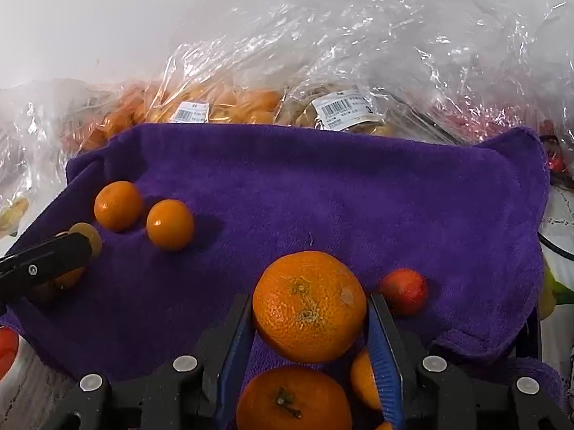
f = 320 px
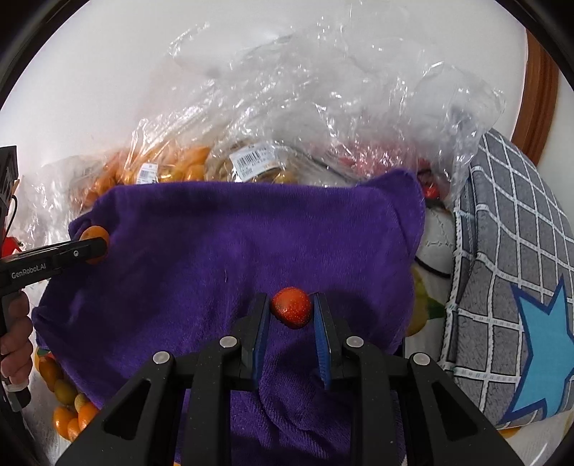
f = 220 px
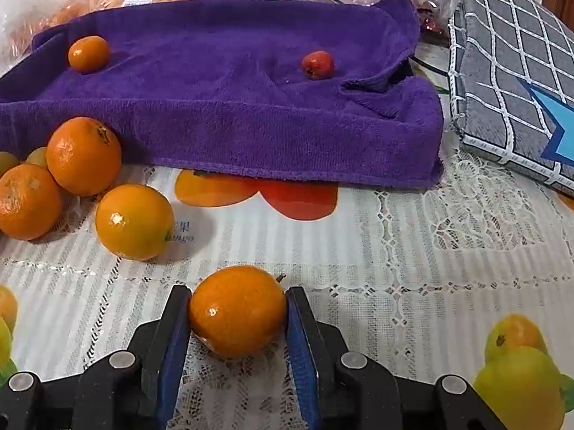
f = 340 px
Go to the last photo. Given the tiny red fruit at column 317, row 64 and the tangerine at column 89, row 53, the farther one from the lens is the tangerine.
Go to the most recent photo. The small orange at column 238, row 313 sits 10.1 cm from the camera.
